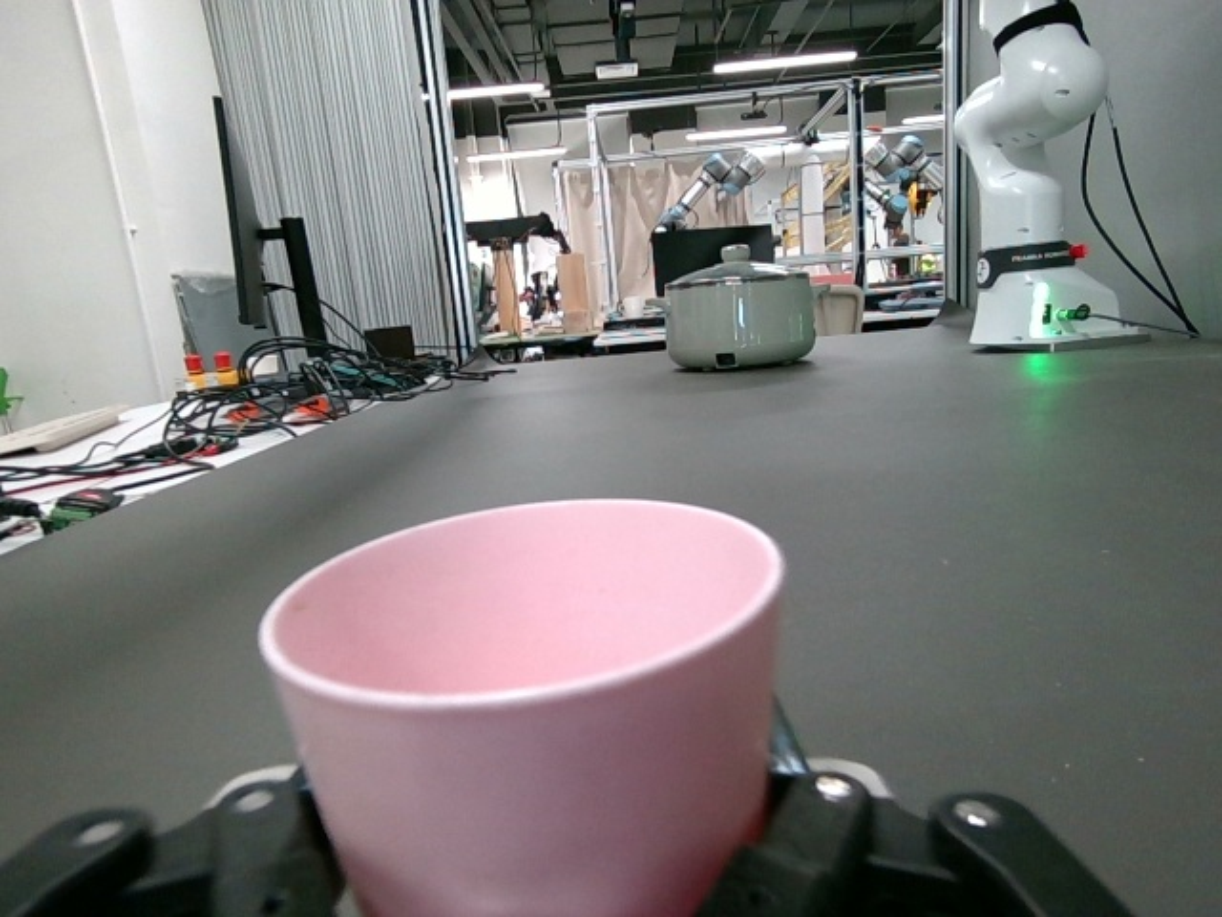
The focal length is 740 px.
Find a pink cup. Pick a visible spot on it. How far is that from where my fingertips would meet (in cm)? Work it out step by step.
Where the fingertips would meet: pixel (570, 746), depth ~ 16.4 cm
Pink cup: pixel (531, 740), depth ~ 8.6 cm
Ahead = object depth - fingertip depth = 8.6 - 16.4 = -7.8 cm
Right of the fingertips ~ 0.0 cm
Down from the fingertips ~ -3.0 cm
Straight-line distance = sqrt(ahead**2 + right**2 + down**2) = sqrt((-7.8)**2 + 0.0**2 + (-3.0)**2) = 8.4 cm
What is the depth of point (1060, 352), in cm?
100.5
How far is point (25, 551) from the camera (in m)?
0.479
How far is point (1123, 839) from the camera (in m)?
0.155
